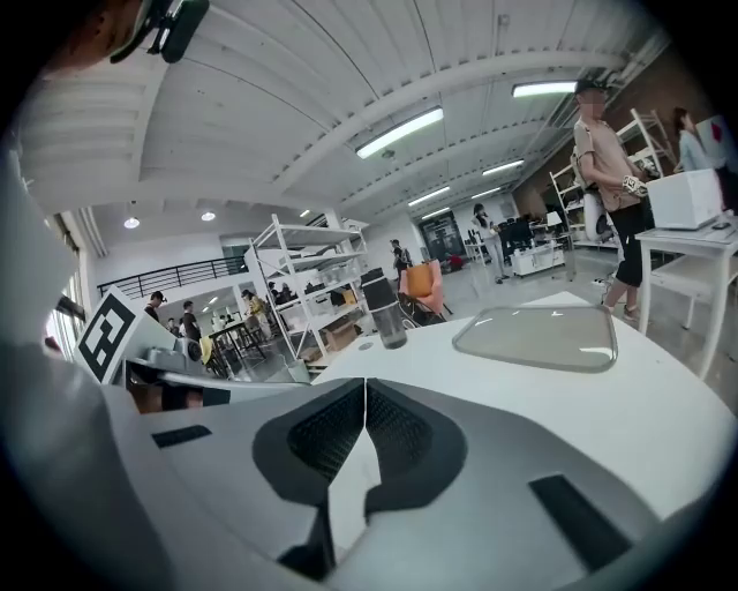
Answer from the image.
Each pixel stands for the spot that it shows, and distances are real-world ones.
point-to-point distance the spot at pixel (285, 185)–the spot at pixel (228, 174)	84 cm.
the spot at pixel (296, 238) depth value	240 cm.
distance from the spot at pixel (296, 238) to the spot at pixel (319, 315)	121 cm.
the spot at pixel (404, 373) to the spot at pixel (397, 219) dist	567 cm.
